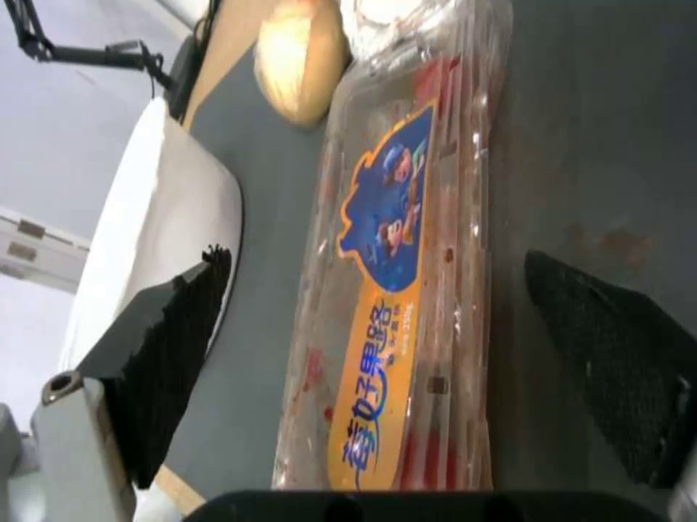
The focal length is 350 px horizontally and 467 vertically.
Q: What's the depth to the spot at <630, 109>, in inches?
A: The camera depth at the spot at <630, 109> is 5.0 in.
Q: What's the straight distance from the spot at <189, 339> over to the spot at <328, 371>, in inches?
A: A straight line from the spot at <189, 339> to the spot at <328, 371> would be 2.7 in long.
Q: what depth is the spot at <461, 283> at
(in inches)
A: The camera's distance to the spot at <461, 283> comes out to 4.6 in.
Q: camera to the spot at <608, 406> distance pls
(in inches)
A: The picture puts the spot at <608, 406> at a depth of 3.3 in.
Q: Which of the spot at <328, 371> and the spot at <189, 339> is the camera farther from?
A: In terms of distance to the camera, between the spot at <328, 371> and the spot at <189, 339> the larger belongs to the spot at <328, 371>.
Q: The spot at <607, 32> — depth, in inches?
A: The depth of the spot at <607, 32> is 5.5 in.
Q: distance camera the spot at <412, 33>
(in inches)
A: The spot at <412, 33> lies at roughly 7.1 in from the camera.
